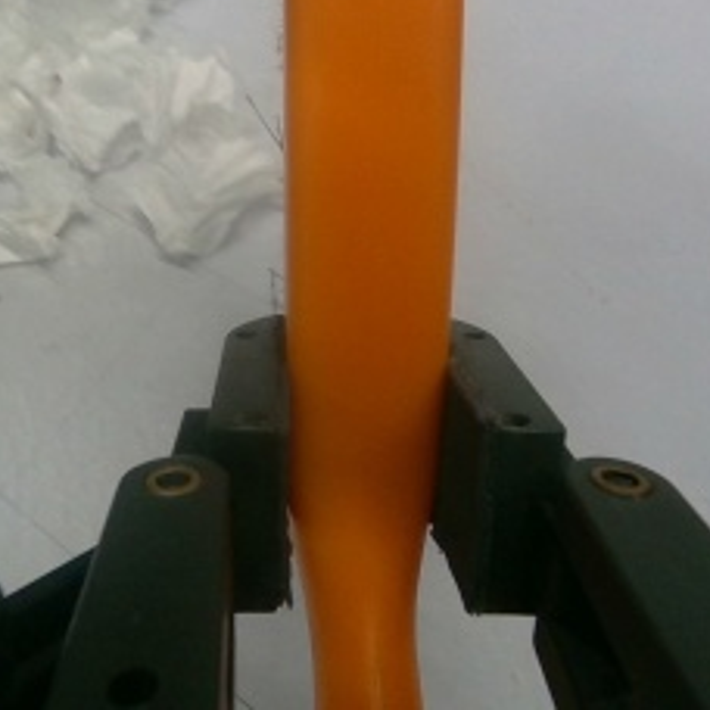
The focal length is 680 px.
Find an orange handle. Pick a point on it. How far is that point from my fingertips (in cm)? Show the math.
Where the fingertips would meet: at (348, 375), depth ~ 11.2 cm
Orange handle: at (372, 10), depth ~ 8.0 cm
Ahead = object depth - fingertip depth = 8.0 - 11.2 = -3.2 cm
Right of the fingertips ~ 0.0 cm
Down from the fingertips ~ -4.5 cm
Distance = sqrt(ahead**2 + right**2 + down**2) = sqrt((-3.2)**2 + 0.0**2 + (-4.5)**2) = 5.5 cm
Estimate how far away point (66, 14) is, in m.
0.286
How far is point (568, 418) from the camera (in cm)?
18.6
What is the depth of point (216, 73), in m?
0.262
